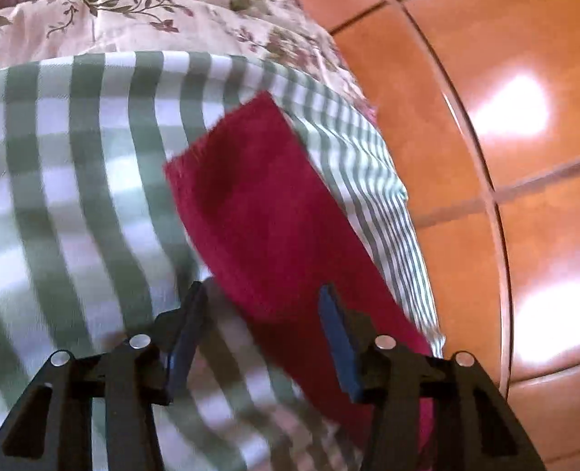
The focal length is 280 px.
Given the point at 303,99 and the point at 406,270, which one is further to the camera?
the point at 406,270

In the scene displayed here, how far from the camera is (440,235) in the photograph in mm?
477

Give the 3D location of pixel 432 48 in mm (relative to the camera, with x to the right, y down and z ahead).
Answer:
(271, -326, 376)

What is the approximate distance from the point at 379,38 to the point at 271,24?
34.4 centimetres

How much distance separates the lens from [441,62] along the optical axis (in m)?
0.38

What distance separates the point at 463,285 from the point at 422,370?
19.84 inches

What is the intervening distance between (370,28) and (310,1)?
0.15 meters

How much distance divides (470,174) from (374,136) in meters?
0.21

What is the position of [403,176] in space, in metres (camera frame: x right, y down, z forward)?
(0.215, -0.107, 0.488)

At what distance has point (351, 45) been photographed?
0.45 meters

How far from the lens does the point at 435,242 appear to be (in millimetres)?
484

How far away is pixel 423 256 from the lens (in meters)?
0.50

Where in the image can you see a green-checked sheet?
(33,189)

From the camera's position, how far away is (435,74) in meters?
0.39

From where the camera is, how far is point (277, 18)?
21.4cm

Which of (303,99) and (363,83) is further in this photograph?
(363,83)

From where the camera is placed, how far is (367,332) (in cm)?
8.2

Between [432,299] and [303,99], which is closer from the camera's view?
[303,99]
